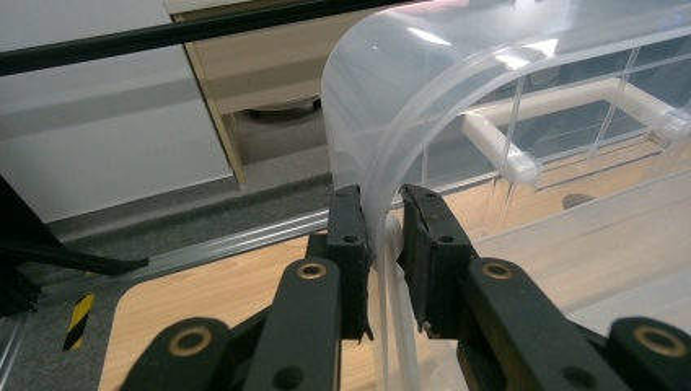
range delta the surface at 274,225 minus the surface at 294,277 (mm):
1220
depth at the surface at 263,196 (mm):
1415
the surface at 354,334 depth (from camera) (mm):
85
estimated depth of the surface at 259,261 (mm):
408
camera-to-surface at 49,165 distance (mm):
1169
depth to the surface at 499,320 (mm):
60
